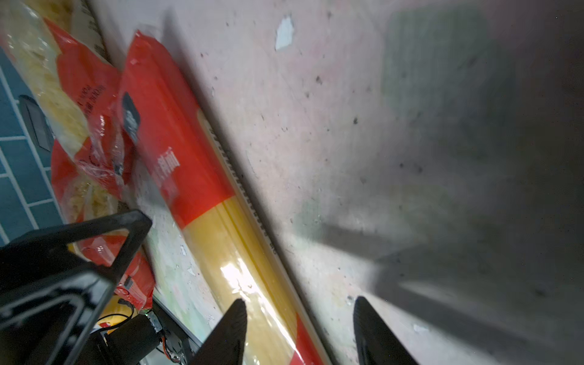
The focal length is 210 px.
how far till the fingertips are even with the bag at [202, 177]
0.042 meters

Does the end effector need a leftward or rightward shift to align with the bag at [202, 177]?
left

